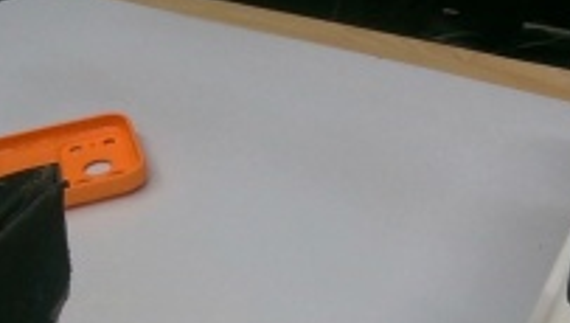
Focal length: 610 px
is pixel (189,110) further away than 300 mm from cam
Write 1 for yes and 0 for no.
1
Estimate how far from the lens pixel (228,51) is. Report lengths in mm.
Looks like 488 mm.
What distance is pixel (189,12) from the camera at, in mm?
It's 612 mm away.
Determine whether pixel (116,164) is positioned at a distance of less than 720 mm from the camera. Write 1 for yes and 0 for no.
1
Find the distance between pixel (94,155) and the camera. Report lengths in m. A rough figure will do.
Close to 0.35 m.
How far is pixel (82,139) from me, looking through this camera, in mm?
I'd estimate 367 mm.
